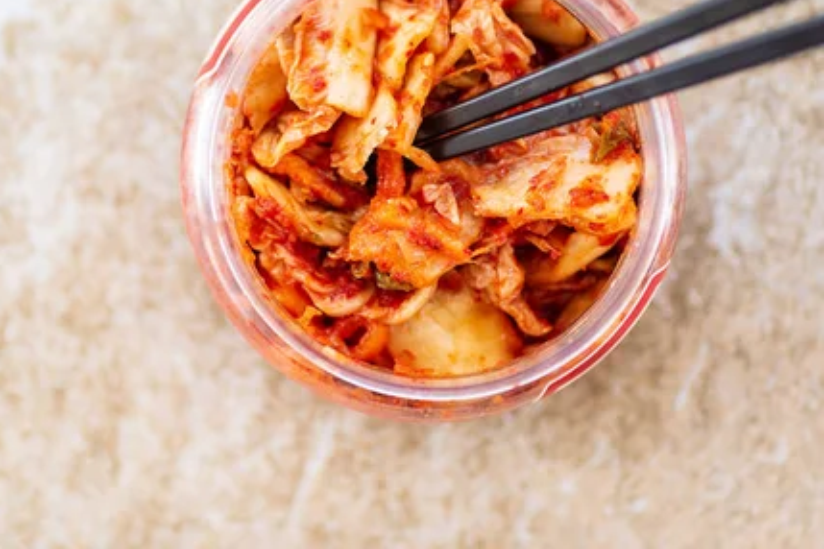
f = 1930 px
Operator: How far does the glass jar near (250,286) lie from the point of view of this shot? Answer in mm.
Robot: about 389 mm
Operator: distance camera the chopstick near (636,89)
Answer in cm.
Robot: about 33.9 cm
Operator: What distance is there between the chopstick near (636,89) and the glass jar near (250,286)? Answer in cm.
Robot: about 9.2 cm
